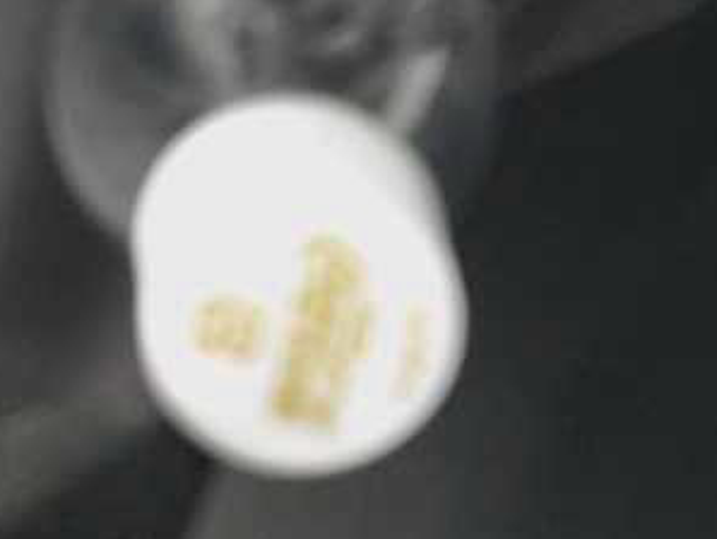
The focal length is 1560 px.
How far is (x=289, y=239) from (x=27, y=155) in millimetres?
196

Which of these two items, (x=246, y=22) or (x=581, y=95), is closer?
(x=246, y=22)

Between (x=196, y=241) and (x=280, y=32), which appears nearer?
(x=196, y=241)

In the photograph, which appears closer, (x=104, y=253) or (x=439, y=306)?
(x=439, y=306)

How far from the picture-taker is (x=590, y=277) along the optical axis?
1.143 ft

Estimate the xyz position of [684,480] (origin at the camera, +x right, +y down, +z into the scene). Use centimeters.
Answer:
(7.8, 5.1, 37.1)

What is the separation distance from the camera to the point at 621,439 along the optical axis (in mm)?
365

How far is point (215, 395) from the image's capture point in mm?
145

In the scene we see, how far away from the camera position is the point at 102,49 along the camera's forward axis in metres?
0.190

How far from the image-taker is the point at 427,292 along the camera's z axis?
144mm

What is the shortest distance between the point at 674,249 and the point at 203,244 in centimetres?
22.4

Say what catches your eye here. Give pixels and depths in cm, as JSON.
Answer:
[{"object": "cap", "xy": [297, 285], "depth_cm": 14.2}]

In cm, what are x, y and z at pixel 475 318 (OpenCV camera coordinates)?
(2.6, 1.1, 34.9)

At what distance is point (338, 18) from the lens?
7.39 inches

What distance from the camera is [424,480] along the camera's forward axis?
364 mm

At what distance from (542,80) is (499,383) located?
0.071 meters

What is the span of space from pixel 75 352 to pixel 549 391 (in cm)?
10.6

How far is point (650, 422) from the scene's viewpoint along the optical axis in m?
0.364
